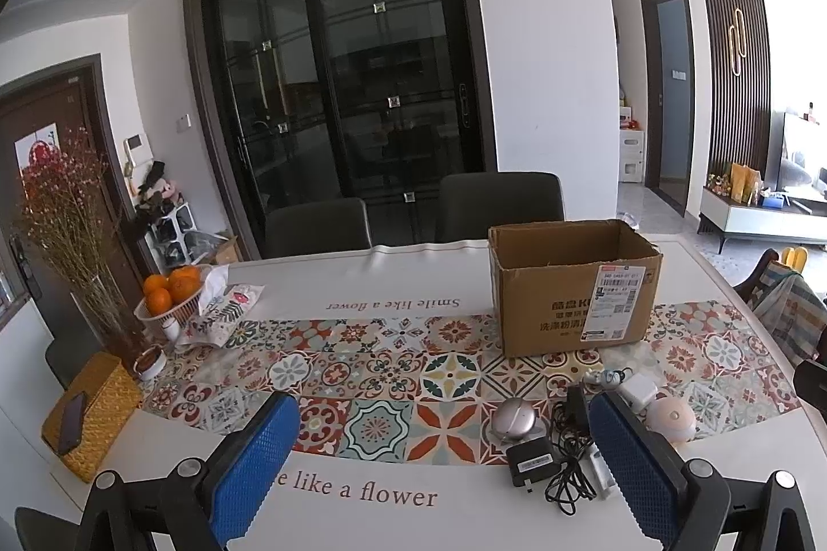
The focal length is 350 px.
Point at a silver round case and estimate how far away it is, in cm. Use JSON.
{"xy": [511, 418], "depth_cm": 39.6}
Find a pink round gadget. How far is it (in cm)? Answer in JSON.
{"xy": [671, 417], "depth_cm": 34.2}
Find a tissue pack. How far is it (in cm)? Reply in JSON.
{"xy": [219, 308], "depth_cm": 63.7}
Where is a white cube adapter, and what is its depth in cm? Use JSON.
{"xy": [637, 391], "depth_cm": 39.3}
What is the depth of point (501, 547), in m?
0.289
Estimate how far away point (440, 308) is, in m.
0.649
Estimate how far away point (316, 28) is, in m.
1.283
